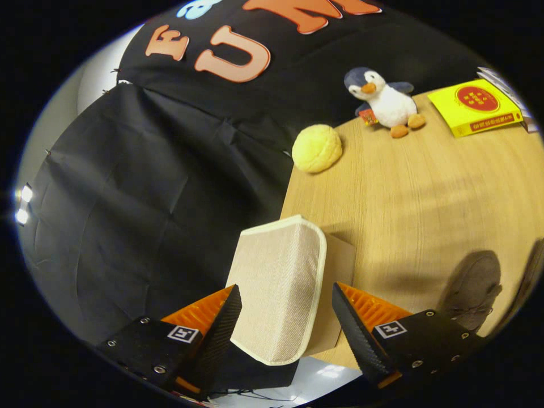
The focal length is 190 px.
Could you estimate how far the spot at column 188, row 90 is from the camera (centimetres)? Somewhere near 70 centimetres.
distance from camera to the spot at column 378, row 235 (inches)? 13 inches, roughly.
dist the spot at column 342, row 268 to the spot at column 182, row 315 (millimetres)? Somewhere around 274 millimetres.
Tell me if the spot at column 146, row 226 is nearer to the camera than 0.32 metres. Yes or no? no
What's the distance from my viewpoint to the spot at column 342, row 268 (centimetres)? About 29 centimetres from the camera.
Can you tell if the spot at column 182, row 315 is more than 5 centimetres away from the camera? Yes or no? yes
